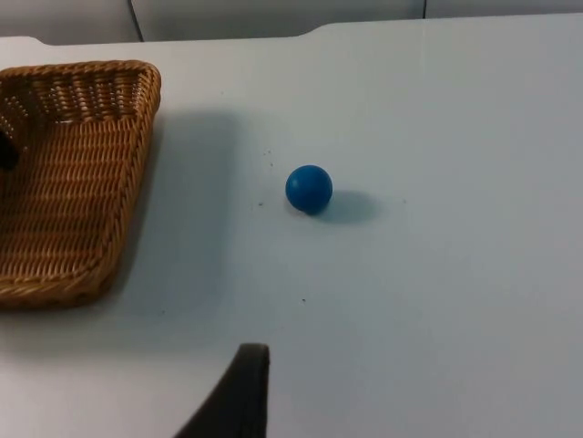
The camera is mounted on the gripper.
Report the depth value at the spot at (220,282). Measure in cm.
=> 49.1cm
What's the length of the vector from the ball at (309,188) to the basket at (137,83)? Measure in cm.
=> 25.4cm
Between the ball at (309,188) and the basket at (137,83), which is further from where the shot was taken?
=> the basket
Need the closer of the spot at (555,34) and the spot at (183,246) to the camera.
=> the spot at (183,246)
Of the spot at (526,214) and the spot at (185,67), which lies nearer to the camera?
=> the spot at (526,214)
What depth does the camera see the spot at (332,302) at? Measure in cm.
=> 46.7cm
Next, the distance between the spot at (555,34) and the spot at (526,214). Measure in cm.
=> 31.9cm
